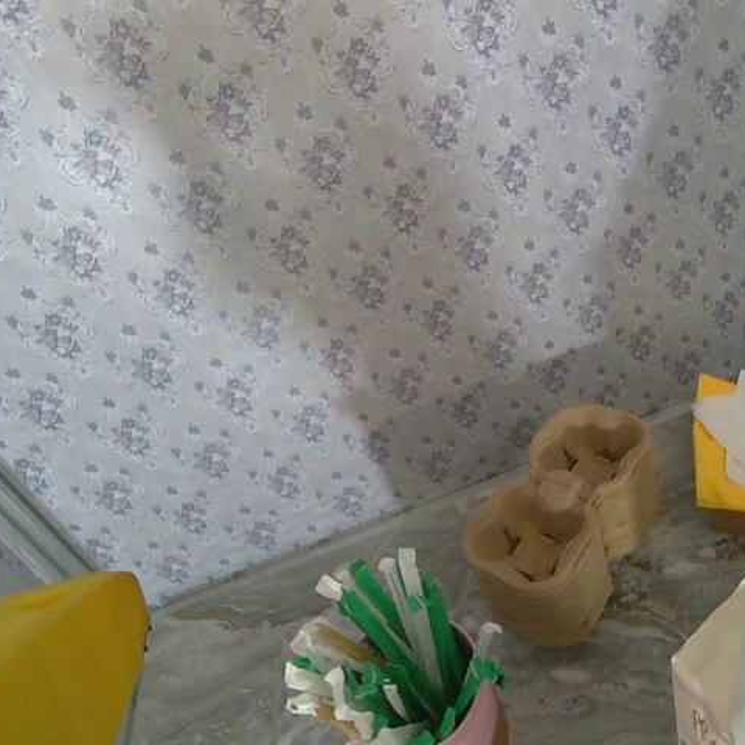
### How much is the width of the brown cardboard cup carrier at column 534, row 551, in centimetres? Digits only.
11.0

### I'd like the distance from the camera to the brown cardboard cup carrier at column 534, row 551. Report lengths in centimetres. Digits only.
55.3

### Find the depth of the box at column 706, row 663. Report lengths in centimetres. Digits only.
27.5

